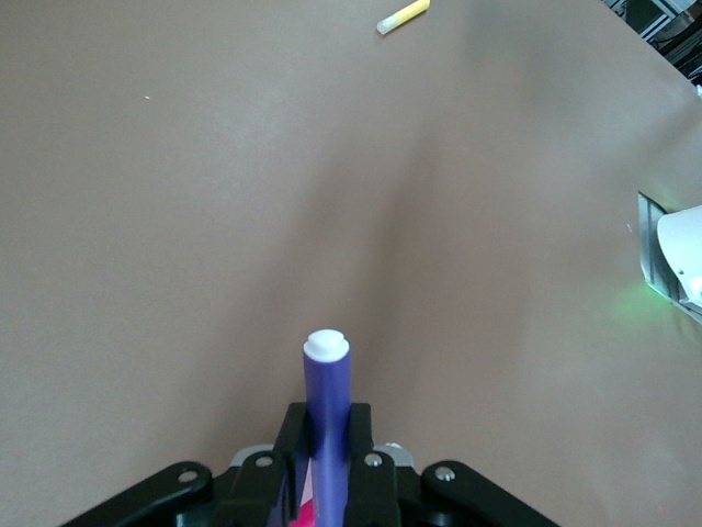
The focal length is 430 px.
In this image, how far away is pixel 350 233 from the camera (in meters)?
0.41

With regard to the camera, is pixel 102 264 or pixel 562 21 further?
pixel 562 21

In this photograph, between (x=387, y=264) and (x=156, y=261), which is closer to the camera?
(x=156, y=261)

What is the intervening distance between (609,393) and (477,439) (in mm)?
211

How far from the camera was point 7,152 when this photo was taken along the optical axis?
0.979ft

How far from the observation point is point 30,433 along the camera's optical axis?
246 millimetres

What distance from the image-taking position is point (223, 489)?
0.369 ft

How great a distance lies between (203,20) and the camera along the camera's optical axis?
42.7cm

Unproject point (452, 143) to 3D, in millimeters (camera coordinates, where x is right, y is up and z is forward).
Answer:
(123, 157, 534)

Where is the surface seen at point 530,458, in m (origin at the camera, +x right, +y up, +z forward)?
(0.167, -0.181, 0.401)

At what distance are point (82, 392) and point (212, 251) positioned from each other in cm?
13.0

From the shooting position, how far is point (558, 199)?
0.60 m

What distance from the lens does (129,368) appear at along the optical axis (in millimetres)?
282

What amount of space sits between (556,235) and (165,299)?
1.577 feet

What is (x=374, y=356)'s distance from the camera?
0.37 metres

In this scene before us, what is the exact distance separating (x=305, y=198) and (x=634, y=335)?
46.8 centimetres

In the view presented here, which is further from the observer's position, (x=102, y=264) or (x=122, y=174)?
(x=122, y=174)

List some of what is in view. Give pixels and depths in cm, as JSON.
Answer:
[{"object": "purple pen", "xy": [326, 401], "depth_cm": 14.9}]
